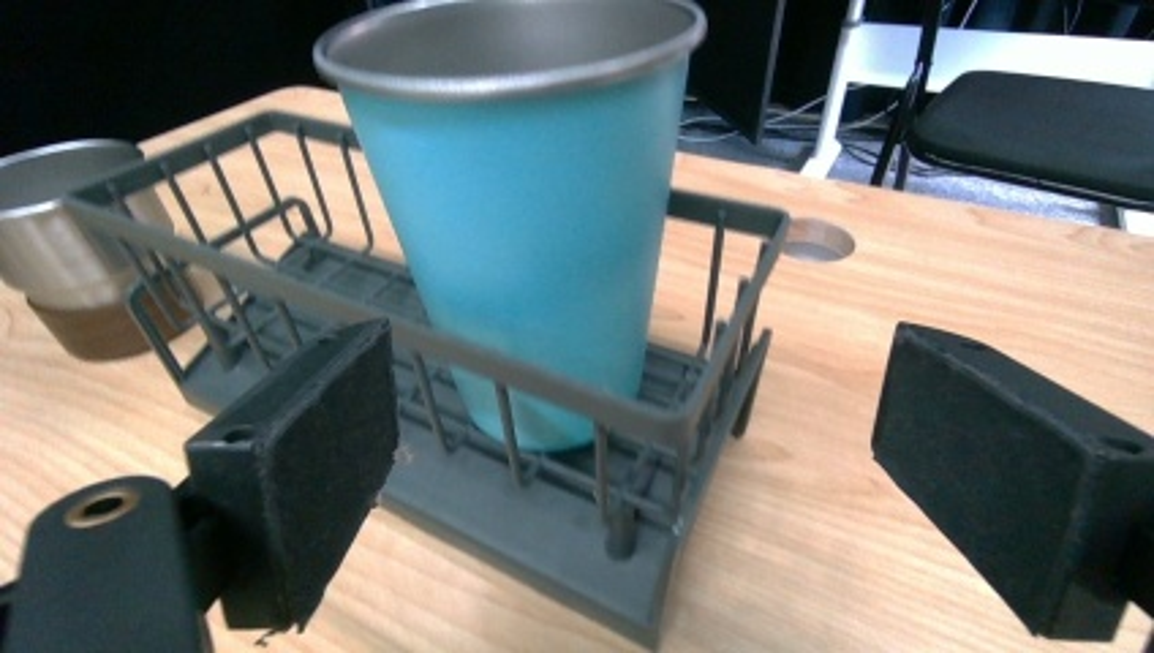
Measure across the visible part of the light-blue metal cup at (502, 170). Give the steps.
Actual span ≈ 6.8 cm
Opposite edges: (363, 145), (666, 201)
Span in the image = √((666 - 363)² + (201 - 145)²) = 308 px
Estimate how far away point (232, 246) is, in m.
0.373
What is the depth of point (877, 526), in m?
0.206
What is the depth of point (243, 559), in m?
0.062
